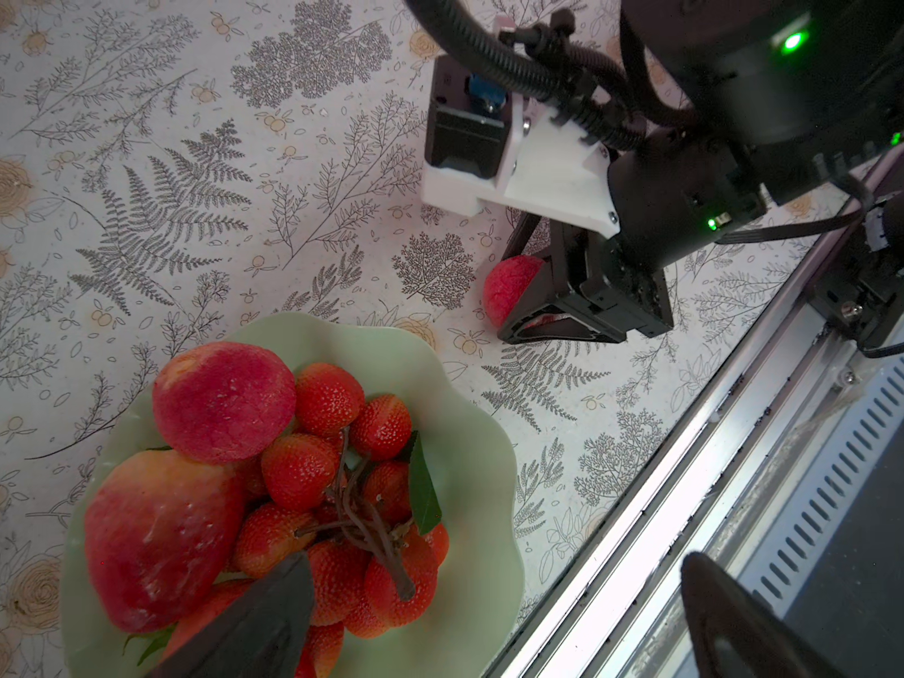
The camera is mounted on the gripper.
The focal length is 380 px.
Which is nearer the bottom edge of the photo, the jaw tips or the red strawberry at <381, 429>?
The jaw tips are nearer the bottom of the photo than the red strawberry at <381, 429>.
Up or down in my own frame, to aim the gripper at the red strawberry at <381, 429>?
It's down.
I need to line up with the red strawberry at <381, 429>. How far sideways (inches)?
Around 2.7in to the left.
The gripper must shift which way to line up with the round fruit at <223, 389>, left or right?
Left, that's it.
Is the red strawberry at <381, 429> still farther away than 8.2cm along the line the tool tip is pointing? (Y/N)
Y.
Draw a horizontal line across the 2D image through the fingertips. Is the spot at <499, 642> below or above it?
The spot at <499, 642> appears below the fingertips in the 2D image.
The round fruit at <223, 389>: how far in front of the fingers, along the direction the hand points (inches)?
3.3in along the approach axis.
